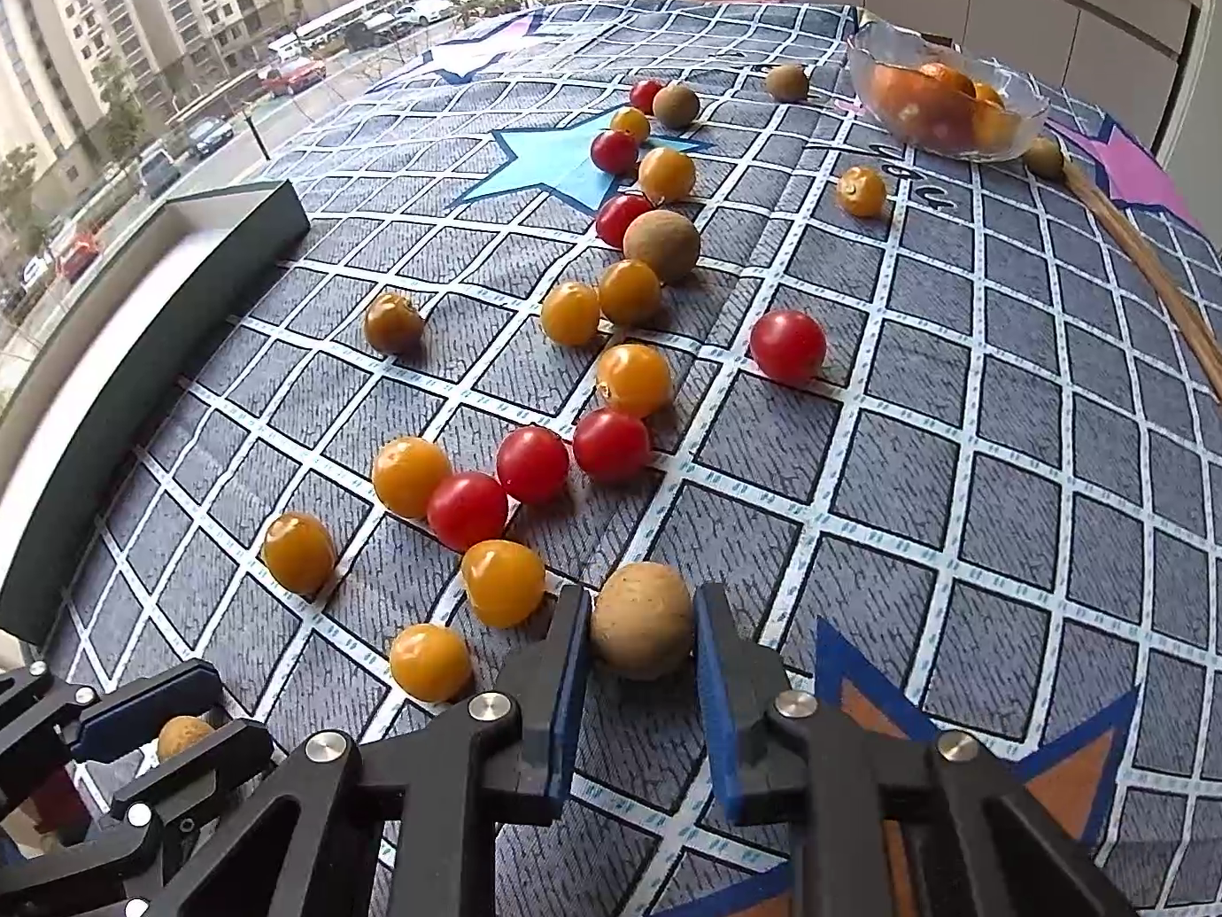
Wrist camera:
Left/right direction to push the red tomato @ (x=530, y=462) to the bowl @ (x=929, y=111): right.
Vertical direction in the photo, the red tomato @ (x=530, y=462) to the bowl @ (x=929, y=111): up.
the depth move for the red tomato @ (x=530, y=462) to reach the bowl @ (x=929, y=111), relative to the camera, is farther
